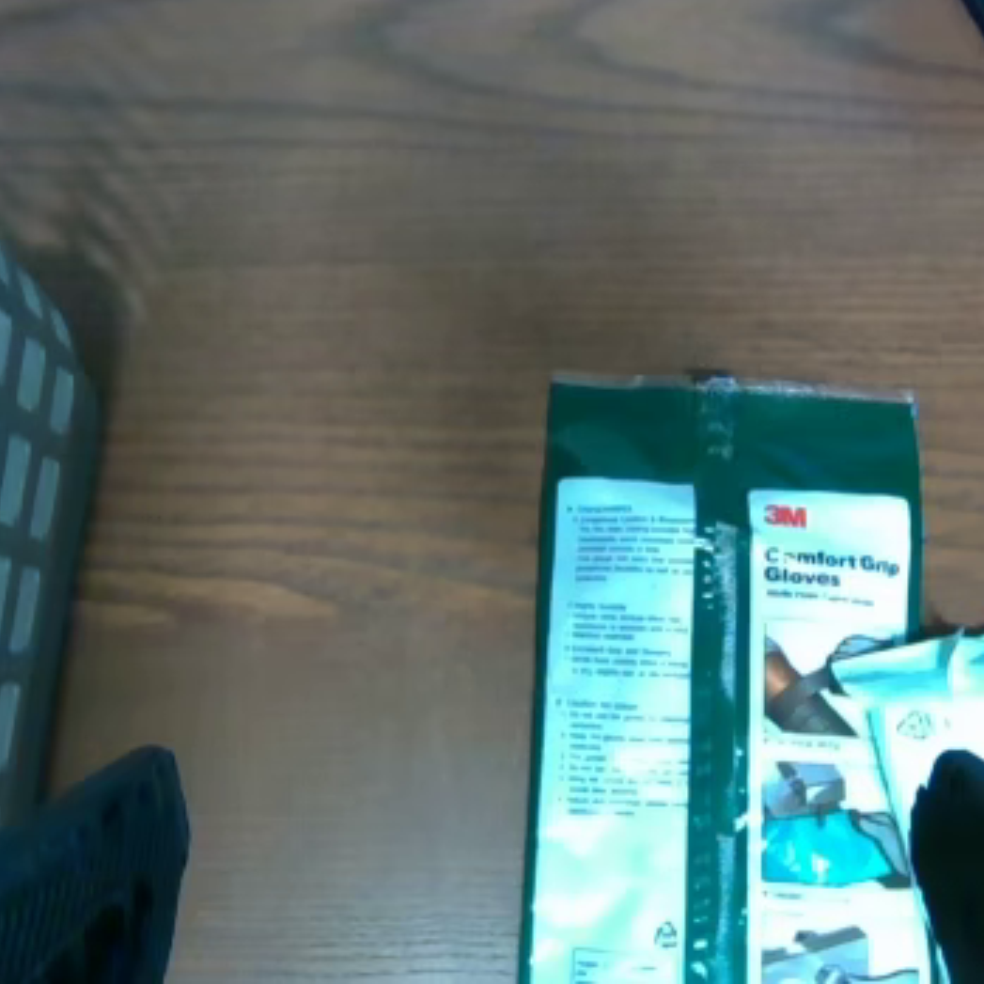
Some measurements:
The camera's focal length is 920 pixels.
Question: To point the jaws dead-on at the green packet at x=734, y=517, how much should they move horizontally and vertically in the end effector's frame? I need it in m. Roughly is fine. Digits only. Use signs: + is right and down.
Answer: [0.07, 0.09]

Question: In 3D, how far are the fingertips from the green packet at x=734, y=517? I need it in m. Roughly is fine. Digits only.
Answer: 0.25

